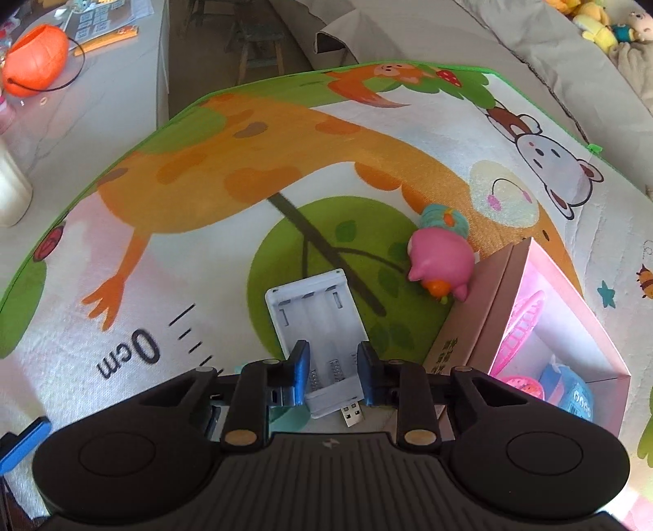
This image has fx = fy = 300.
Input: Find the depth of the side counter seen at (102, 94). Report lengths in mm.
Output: Estimated at 322 mm.
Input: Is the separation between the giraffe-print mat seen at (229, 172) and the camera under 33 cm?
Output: Yep
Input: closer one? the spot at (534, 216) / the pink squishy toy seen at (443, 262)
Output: That's the pink squishy toy seen at (443, 262).
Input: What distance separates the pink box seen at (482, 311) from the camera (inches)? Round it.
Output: Maybe 6 in.
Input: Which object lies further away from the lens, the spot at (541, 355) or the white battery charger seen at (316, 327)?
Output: Looks like the spot at (541, 355).
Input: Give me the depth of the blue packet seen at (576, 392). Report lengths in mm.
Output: 167 mm or so.
